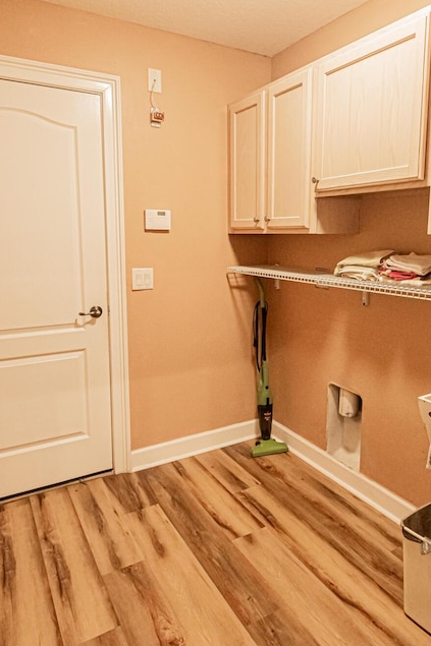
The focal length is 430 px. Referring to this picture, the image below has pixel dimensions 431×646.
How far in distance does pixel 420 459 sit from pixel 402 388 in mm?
326

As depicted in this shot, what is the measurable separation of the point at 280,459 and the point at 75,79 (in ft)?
8.12

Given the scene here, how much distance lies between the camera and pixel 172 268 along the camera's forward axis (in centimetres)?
259

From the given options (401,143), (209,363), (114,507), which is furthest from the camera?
(209,363)

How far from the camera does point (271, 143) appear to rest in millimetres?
2236

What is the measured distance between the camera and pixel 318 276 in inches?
80.6

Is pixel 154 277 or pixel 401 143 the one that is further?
pixel 154 277

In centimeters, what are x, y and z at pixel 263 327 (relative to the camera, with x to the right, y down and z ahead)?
(33, 1, 289)

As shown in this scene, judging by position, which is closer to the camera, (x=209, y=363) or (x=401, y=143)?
(x=401, y=143)

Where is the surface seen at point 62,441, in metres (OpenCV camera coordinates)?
(-0.83, 0.63, 2.51)

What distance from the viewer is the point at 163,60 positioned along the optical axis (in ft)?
7.68

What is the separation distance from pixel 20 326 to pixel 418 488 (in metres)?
2.09

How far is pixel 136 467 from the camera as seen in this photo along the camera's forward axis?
8.91 ft

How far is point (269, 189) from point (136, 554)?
6.16 ft

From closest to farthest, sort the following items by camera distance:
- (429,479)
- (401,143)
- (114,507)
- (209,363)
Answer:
(401,143) < (429,479) < (114,507) < (209,363)

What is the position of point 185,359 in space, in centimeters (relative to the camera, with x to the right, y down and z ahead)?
(-18, 21, 276)

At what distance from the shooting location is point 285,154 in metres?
2.15

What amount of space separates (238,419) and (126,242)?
142 centimetres

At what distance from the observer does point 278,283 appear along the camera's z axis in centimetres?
283

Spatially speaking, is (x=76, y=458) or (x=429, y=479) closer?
(x=429, y=479)

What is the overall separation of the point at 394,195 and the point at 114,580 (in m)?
2.05

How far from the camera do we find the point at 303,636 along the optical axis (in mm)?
1609

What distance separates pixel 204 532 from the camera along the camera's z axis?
215cm
